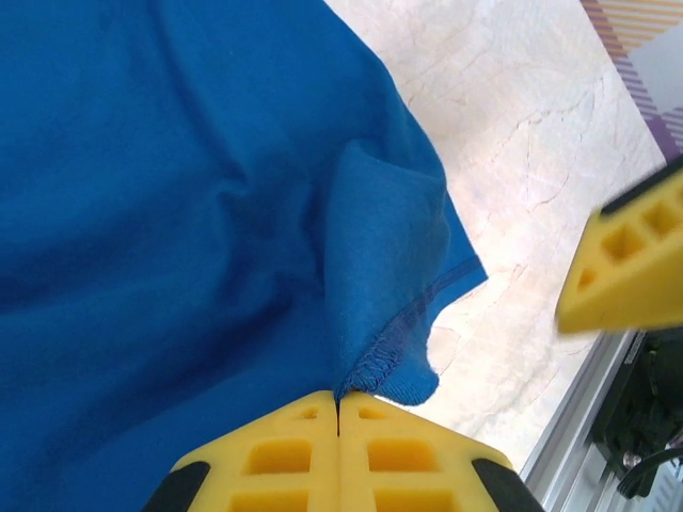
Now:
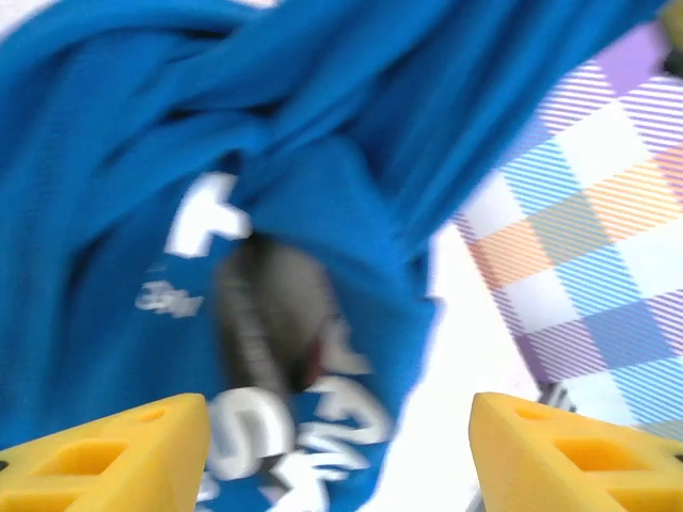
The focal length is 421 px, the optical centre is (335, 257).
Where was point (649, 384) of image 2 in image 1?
out of view
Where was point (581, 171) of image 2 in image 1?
out of view
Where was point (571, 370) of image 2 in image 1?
out of view
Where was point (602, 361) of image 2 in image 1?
out of view
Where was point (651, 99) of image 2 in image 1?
out of view
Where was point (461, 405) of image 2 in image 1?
[583, 217]
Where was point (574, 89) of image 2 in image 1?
out of view
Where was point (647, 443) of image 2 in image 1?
on the gripper
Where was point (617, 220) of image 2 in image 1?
out of view
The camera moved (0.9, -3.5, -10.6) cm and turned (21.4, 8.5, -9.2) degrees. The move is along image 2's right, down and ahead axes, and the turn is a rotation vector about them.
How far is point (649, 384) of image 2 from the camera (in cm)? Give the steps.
In image 1: out of view, so can't triangulate
Estimated depth ≈ 59.8 cm
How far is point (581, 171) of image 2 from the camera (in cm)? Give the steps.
In image 1: out of view, so can't triangulate
Estimated depth ≈ 59.6 cm
